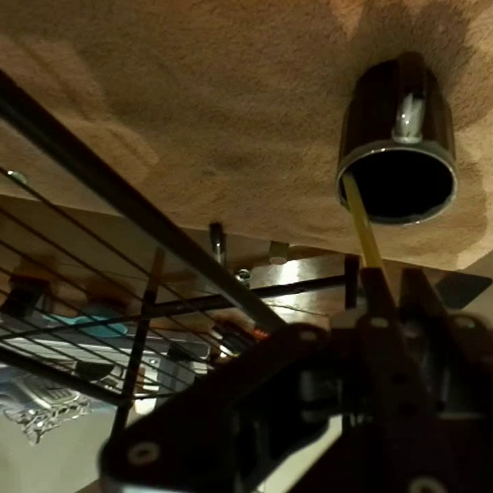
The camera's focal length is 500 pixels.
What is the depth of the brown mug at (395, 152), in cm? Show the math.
Physical size ≈ 10.5 cm
Opposite edges: (390, 59), (399, 225)
Size in the image = sqrt((399 - 390)^2 + (225 - 59)^2) = 166 px
Depth = focal length * physical size / size in the image = 500 * 10.5 / 166 = 31.6 cm
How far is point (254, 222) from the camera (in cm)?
48.6
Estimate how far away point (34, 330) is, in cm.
65.9
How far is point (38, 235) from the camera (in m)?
0.542
